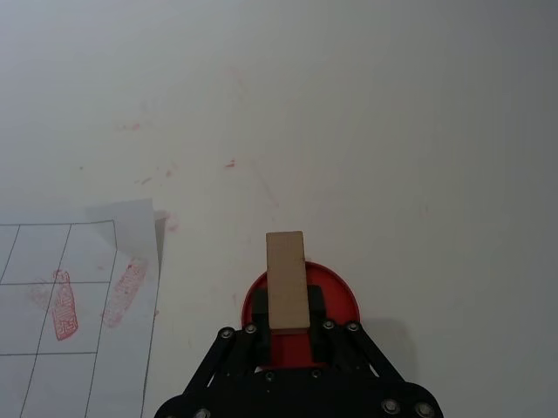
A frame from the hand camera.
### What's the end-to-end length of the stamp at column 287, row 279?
49 millimetres

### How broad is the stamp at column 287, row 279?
18 millimetres

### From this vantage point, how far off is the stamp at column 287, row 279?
163 millimetres

